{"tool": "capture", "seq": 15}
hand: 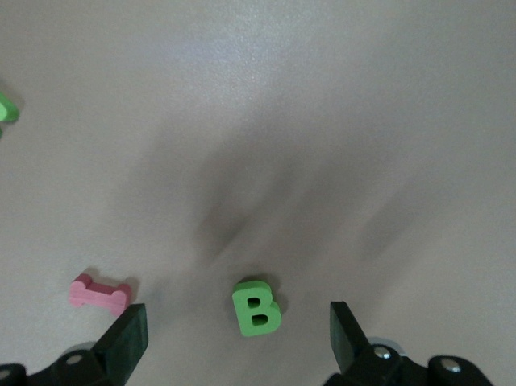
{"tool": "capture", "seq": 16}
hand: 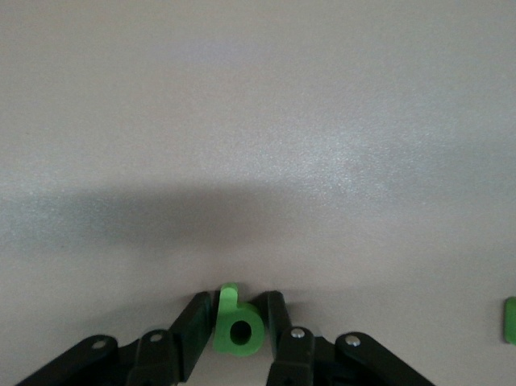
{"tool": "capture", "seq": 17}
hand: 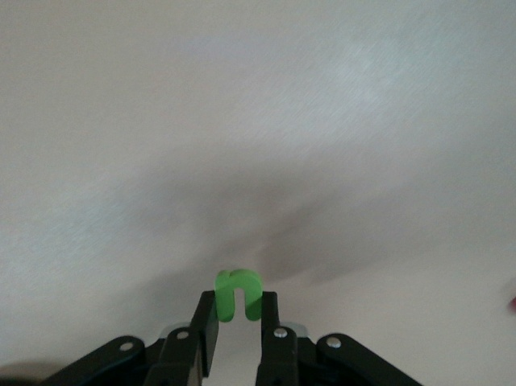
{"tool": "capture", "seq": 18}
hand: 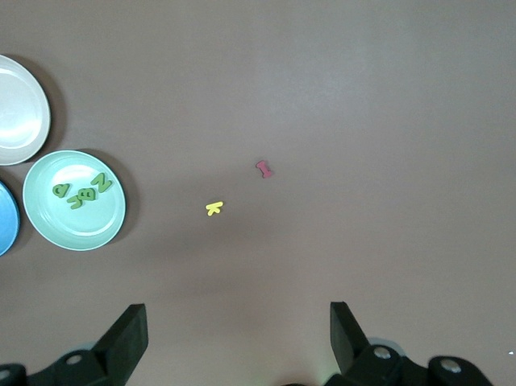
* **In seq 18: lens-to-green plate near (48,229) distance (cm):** 62.3
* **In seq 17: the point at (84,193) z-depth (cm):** 19.5
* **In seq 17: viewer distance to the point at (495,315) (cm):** 18.5
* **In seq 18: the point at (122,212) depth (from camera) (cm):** 60.6
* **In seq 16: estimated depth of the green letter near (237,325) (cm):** 15.4
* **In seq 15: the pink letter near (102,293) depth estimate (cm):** 17.5
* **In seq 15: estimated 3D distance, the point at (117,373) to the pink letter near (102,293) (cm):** 6.9
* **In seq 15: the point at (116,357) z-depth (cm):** 11.6
